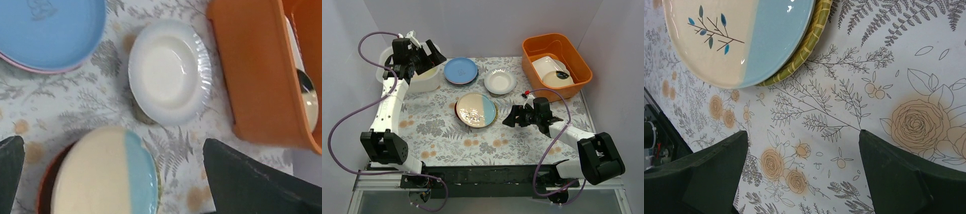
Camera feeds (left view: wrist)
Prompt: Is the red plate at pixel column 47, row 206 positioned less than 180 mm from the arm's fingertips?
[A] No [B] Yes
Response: [A]

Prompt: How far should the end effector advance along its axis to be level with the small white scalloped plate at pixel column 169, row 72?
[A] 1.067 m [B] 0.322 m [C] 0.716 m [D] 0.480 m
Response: [B]

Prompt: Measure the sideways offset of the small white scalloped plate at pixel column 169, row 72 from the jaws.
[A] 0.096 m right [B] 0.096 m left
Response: [A]

